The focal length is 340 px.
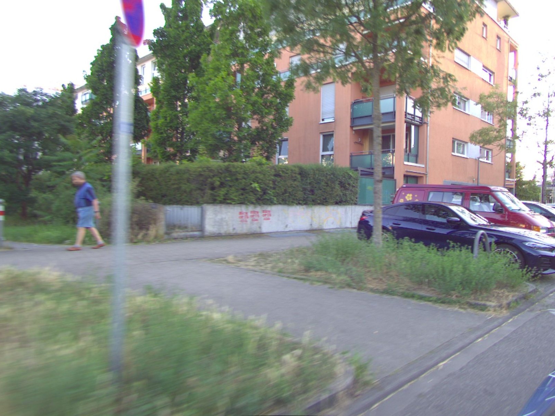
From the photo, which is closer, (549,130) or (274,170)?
(274,170)

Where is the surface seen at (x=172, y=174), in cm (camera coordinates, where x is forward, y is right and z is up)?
(1160, -353, 107)

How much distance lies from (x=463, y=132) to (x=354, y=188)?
38.0ft

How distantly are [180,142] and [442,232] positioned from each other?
15381mm

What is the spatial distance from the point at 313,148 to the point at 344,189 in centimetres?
677

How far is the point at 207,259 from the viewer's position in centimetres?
720

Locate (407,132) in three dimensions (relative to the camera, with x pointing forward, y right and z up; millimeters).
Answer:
(19890, 7600, 4241)

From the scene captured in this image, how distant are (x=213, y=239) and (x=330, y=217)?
571 centimetres

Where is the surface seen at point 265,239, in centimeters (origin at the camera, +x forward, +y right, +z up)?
(1043, -36, -92)

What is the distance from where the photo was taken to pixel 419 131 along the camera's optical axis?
19107 millimetres

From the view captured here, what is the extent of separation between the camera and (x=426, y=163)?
19.0m

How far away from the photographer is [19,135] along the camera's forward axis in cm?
1153

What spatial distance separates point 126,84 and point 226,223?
8.86 metres

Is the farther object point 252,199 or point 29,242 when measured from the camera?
point 252,199

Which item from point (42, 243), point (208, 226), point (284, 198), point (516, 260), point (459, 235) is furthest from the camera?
point (284, 198)

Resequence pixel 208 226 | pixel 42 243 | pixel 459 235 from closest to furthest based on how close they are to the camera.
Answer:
pixel 459 235 < pixel 42 243 < pixel 208 226

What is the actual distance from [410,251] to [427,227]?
252cm

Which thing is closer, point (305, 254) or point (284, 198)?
point (305, 254)

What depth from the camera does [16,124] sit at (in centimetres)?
1127

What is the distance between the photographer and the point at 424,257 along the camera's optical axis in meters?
6.08

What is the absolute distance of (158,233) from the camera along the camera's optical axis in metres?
9.80

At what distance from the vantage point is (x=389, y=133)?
67.2 ft

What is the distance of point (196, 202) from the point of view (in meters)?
11.1
